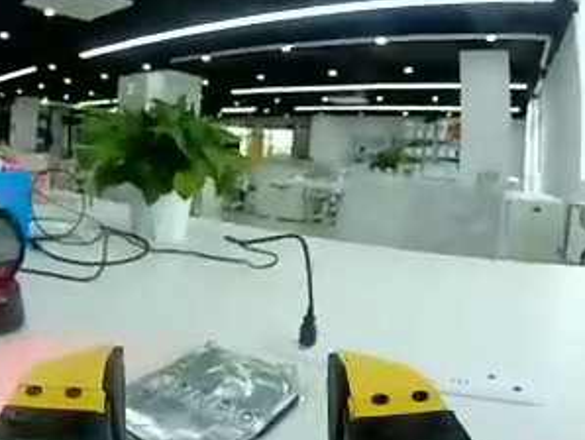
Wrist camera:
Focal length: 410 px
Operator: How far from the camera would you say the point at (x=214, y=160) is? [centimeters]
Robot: 84.0 cm
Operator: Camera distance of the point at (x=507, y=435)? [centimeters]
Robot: 27.0 cm
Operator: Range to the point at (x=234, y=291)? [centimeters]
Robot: 61.2 cm
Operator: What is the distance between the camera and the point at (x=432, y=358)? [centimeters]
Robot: 41.8 cm
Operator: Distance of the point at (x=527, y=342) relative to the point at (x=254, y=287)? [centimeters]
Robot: 40.4 cm
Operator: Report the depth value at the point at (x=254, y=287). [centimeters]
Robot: 64.2 cm
